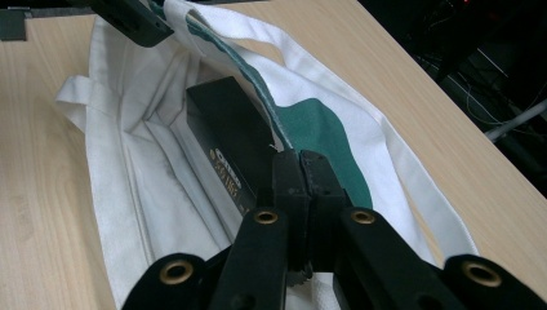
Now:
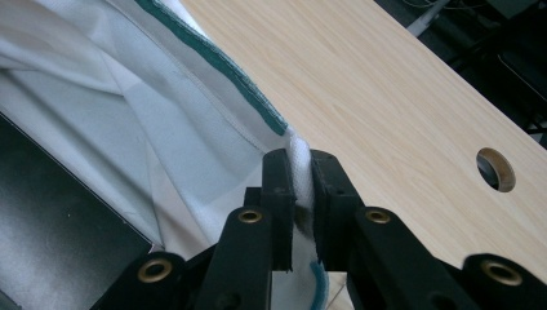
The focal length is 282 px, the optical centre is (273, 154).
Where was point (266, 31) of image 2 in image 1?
[393, 125]
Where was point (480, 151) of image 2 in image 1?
out of view
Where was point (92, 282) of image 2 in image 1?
hidden
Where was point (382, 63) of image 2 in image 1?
[476, 168]
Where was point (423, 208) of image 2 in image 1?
hidden
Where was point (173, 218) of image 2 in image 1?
hidden
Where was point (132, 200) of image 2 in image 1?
hidden
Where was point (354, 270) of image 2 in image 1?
on the gripper
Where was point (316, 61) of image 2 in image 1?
[427, 155]
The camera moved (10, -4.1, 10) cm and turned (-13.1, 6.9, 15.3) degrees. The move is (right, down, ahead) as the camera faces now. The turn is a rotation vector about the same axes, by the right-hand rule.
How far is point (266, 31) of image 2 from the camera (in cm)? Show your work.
Match in image 1: (393, 125)
Lens distortion: small
Corrected for the turn = (393, 125) rotated by (13.1, -6.9, -15.3) degrees = (340, 33)
Disparity in x = 340 - 266 = 74 px
Pixels from centre = 340 - 273 = 67 px
Depth = (focal length * move right - pixels from centre * move ahead) / disparity = (282 * 10 - 67 * 10) / 74 = (2820 - 670) / 74 = 2150 / 74 = 29.1 cm
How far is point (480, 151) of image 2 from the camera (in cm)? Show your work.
Match in image 1: out of view, so can't triangulate
Depth by eye ≈ 30.2 cm
